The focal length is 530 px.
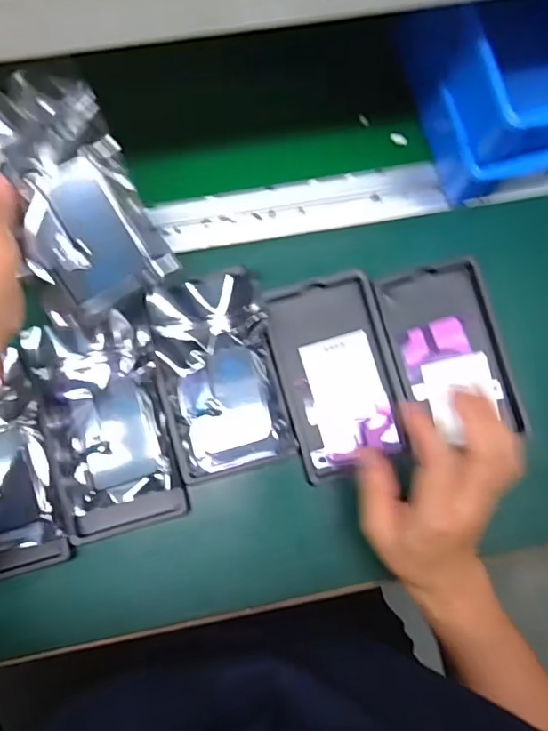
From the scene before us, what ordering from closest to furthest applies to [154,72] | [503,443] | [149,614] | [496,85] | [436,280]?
1. [503,443]
2. [496,85]
3. [149,614]
4. [436,280]
5. [154,72]

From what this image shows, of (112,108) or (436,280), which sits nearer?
(436,280)

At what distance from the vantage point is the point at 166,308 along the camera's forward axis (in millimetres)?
422

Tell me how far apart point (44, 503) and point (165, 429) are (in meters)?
0.11

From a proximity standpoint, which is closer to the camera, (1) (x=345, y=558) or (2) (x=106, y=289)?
(2) (x=106, y=289)

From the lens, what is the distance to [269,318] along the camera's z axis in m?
0.43

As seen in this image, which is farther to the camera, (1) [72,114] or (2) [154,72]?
(2) [154,72]

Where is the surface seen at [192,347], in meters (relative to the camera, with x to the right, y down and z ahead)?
(-0.065, -0.014, 0.430)

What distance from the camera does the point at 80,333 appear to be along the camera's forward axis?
0.41 meters

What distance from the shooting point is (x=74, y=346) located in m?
0.42

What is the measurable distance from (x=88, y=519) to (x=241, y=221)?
0.904 feet

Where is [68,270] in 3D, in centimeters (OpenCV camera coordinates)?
(-13.5, -6.1, 35.9)

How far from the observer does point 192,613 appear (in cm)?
41.9

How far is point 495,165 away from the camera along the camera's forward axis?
403 mm

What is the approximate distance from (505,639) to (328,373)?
0.24m

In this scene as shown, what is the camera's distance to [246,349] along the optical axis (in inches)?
17.04

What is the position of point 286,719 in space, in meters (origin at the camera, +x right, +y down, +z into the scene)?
(0.007, 0.179, 0.255)

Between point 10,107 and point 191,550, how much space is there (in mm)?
329

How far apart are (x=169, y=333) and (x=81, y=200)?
0.380 ft

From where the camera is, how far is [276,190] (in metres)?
0.47

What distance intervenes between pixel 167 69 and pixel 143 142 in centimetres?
6.6

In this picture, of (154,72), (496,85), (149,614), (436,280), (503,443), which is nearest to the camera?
(503,443)

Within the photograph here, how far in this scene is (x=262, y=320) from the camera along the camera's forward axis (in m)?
0.43
